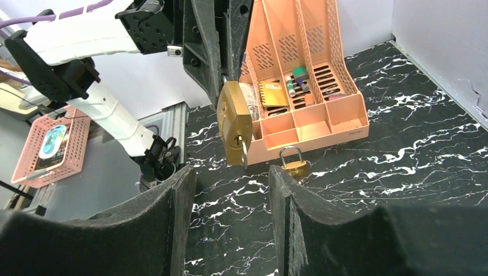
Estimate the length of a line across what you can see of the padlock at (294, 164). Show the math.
Real span ≈ 8.8 cm
Edge pixels: (284, 147), (301, 177)
Apparent span = √((301 - 284)² + (177 - 147)²) = 34 px
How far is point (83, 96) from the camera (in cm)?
45.6
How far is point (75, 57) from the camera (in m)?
0.38
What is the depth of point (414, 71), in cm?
68.0
